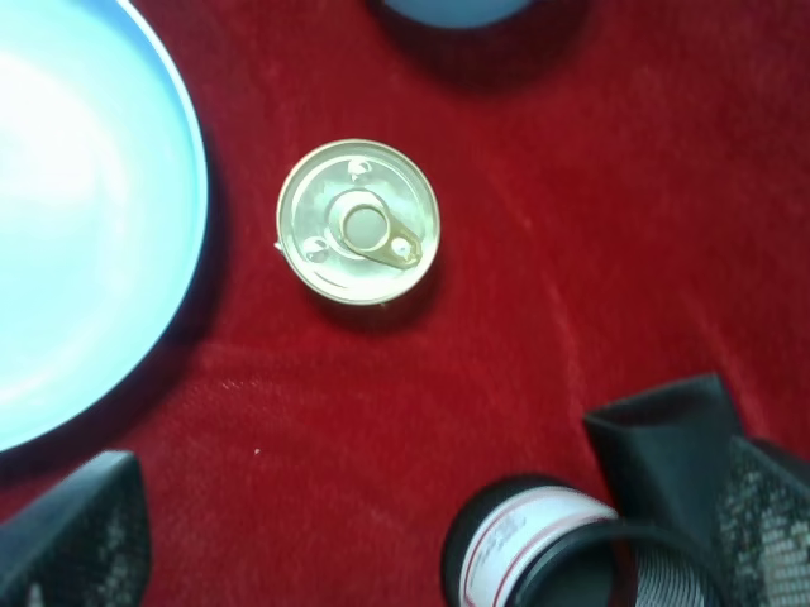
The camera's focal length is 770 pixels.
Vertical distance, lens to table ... 342 millimetres.
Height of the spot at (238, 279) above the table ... 0 millimetres.
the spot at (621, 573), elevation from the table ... 19 millimetres.
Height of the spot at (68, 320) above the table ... 0 millimetres.
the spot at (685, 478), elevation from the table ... 38 millimetres.
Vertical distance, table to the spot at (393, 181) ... 37 millimetres.
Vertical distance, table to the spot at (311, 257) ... 36 millimetres.
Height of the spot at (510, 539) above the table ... 61 millimetres.
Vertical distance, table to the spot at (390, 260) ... 36 millimetres.
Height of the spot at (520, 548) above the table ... 73 millimetres.
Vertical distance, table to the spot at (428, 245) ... 37 millimetres.
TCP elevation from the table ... 224 millimetres.
